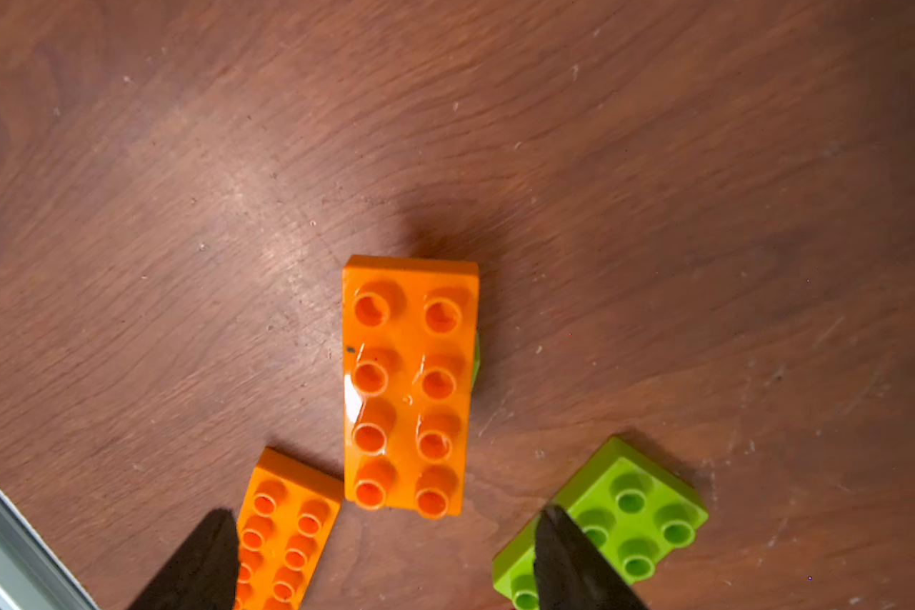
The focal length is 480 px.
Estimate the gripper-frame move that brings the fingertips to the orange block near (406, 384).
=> 0.3 centimetres right, 1.1 centimetres up, 3.0 centimetres forward
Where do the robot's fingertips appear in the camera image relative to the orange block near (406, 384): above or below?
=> below
